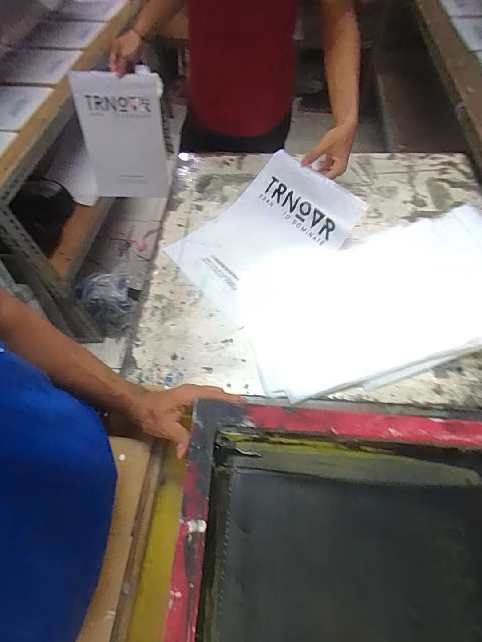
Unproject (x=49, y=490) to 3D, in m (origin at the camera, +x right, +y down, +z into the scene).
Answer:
(-0.152, 0.135, 0.262)

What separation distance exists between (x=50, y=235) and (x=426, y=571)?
1279 millimetres

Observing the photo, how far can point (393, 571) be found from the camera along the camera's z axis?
36.8 cm

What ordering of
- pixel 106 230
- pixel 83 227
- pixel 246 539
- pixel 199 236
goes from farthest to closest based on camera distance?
1. pixel 106 230
2. pixel 83 227
3. pixel 199 236
4. pixel 246 539

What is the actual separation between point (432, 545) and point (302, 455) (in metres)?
0.171

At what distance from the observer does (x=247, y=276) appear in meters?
0.632

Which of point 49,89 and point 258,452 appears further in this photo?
point 49,89

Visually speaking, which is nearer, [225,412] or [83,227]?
[225,412]

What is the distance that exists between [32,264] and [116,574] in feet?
3.025

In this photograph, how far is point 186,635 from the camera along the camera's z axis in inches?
12.13

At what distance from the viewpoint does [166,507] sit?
47.8cm

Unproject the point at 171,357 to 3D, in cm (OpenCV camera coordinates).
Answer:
(-11.7, 6.2, 55.6)

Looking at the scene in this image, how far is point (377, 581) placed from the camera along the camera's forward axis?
36.3cm

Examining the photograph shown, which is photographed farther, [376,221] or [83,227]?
[83,227]

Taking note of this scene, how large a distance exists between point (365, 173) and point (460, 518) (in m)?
0.699

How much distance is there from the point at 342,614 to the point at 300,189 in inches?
25.90

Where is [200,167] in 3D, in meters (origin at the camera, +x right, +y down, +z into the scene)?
(-0.098, -0.375, 0.808)

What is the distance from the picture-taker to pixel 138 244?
5.632 feet

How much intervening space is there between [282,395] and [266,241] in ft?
1.060

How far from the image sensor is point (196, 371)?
1.777ft

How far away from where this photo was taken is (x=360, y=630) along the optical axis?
13.39 inches

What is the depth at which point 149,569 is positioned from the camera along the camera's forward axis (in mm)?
435

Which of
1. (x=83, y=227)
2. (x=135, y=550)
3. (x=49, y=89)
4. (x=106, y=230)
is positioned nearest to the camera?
(x=135, y=550)
